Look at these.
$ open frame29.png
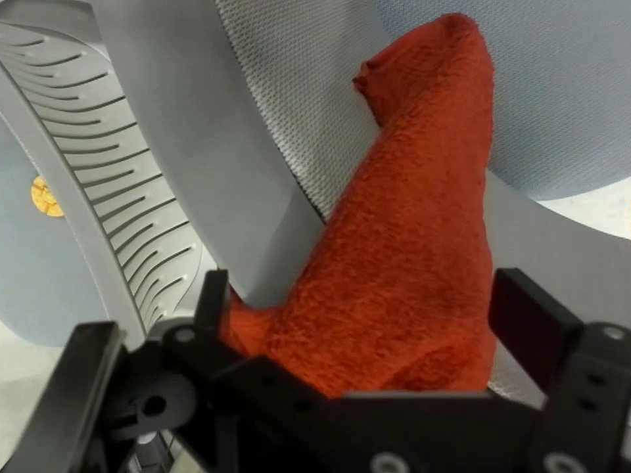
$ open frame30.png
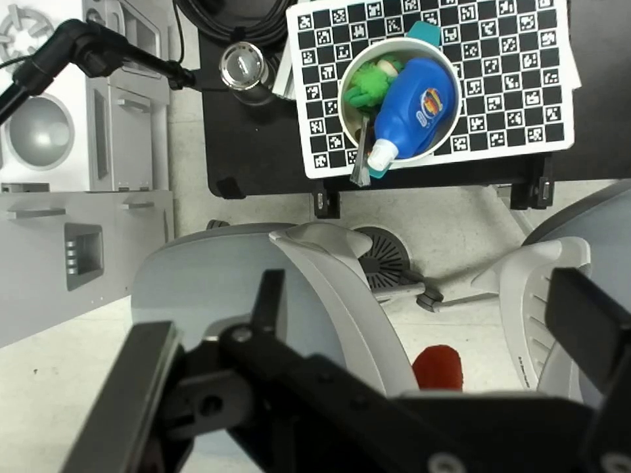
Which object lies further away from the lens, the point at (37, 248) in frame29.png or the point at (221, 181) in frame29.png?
the point at (37, 248) in frame29.png
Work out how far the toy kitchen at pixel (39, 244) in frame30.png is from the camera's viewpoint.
0.894 metres
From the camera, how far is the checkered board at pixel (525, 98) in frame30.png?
0.574 metres
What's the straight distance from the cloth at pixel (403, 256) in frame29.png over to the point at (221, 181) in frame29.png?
0.074 metres
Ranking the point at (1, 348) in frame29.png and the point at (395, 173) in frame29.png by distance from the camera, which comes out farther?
the point at (1, 348) in frame29.png
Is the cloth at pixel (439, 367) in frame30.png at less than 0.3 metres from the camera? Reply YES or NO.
NO
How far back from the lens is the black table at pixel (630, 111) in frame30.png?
0.603 metres
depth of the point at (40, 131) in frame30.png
1.054 metres
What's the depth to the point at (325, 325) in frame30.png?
0.966 metres
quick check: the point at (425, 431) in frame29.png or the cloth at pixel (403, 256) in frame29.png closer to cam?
the point at (425, 431) in frame29.png
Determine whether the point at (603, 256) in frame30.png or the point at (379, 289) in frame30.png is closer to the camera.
the point at (603, 256) in frame30.png
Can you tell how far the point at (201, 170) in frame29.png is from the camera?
0.177 metres
